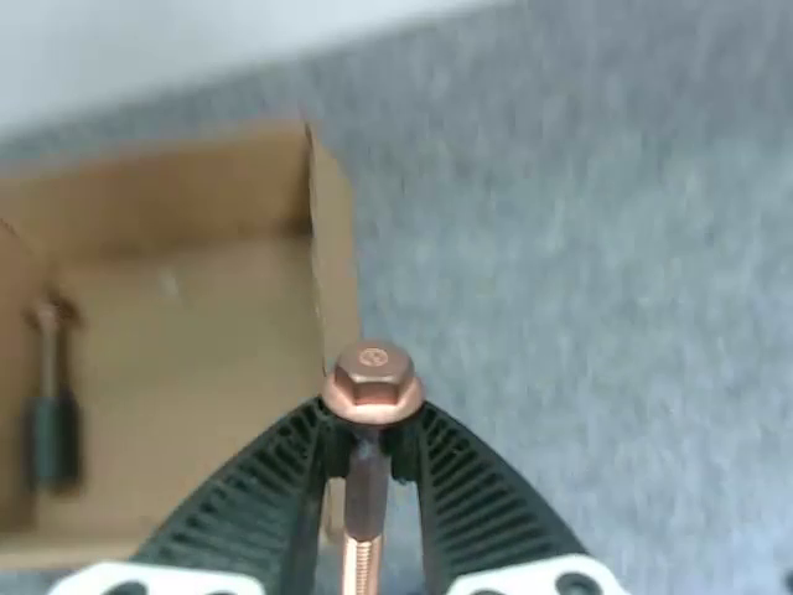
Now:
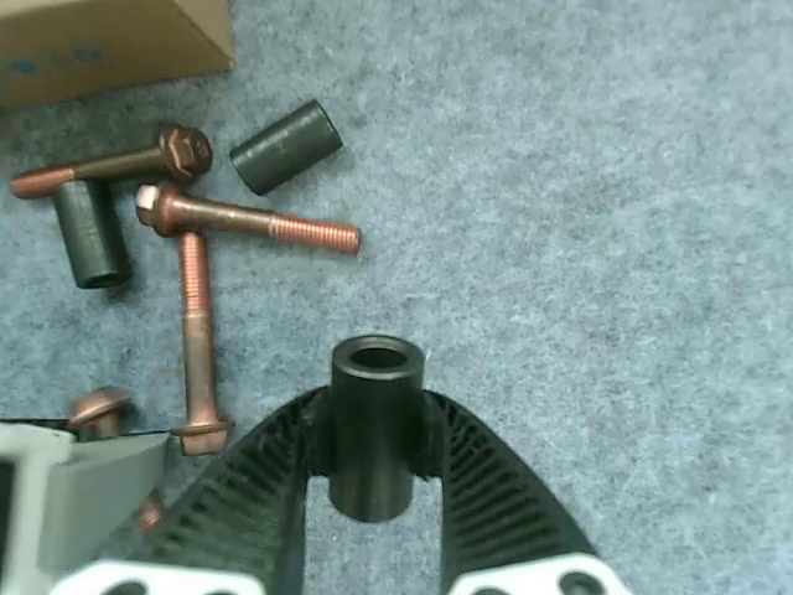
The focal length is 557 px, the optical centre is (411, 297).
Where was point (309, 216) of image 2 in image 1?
out of view
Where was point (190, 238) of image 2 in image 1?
out of view
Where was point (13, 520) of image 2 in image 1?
out of view
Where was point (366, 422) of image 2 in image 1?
moved
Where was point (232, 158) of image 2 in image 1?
out of view
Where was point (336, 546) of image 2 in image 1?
out of view
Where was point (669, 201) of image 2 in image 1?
out of view
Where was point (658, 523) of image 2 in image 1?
out of view
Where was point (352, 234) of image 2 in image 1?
out of view
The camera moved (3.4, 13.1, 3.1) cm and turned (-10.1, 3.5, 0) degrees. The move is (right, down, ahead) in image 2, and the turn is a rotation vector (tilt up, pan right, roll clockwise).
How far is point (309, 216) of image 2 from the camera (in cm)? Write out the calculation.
In image 1: out of view, so can't triangulate
Estimated depth ≈ 19.5 cm
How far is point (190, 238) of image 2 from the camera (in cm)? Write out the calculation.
In image 1: out of view, so can't triangulate
Estimated depth ≈ 19.4 cm
